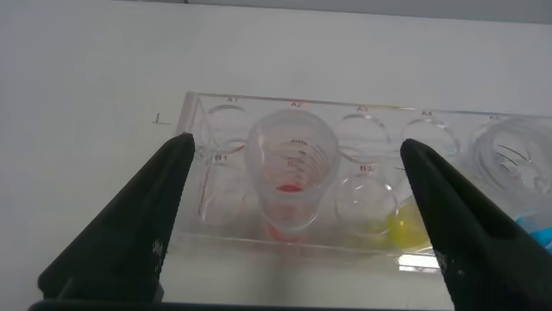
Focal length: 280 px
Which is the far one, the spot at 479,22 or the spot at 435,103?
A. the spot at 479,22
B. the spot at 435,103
A
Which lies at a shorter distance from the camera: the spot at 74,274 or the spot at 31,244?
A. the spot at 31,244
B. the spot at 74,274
B
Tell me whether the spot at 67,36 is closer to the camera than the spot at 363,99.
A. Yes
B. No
B
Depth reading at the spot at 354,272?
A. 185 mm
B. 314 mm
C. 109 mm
A
